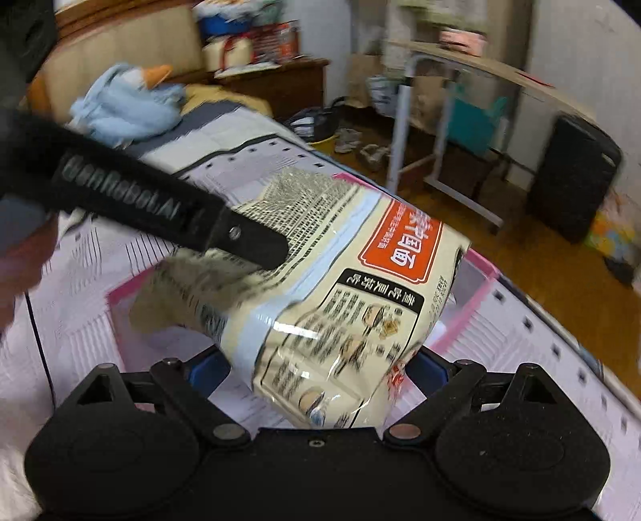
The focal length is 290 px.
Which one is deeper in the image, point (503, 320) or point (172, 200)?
point (503, 320)

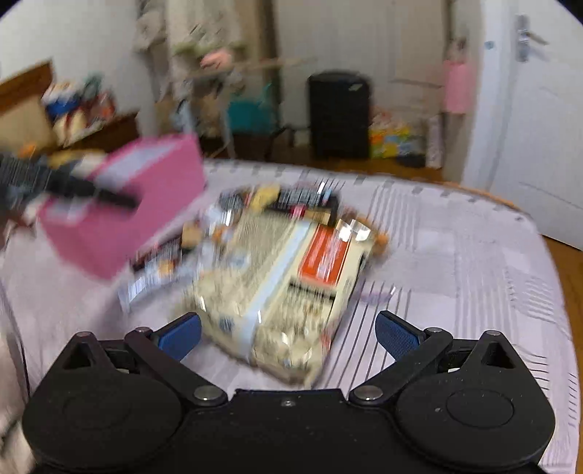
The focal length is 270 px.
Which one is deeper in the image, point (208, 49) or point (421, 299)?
point (208, 49)

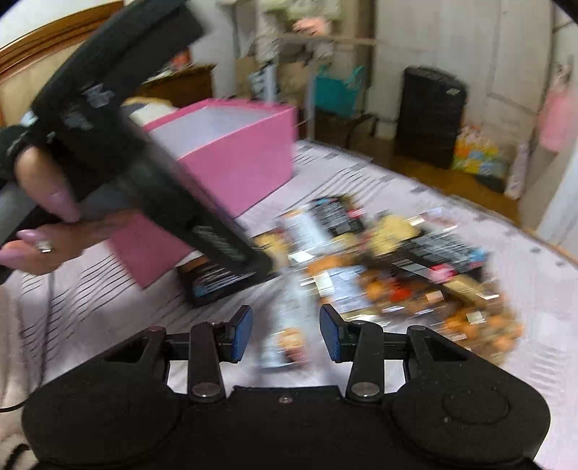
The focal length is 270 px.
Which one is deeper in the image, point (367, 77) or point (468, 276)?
point (367, 77)

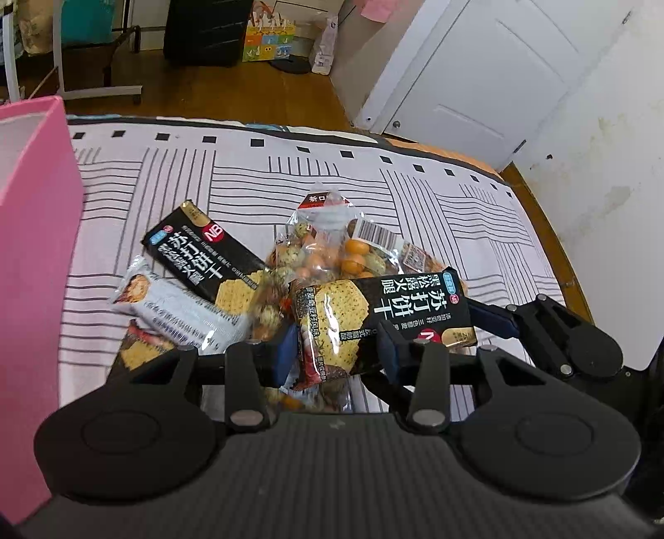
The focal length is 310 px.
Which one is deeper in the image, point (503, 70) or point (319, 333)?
point (503, 70)

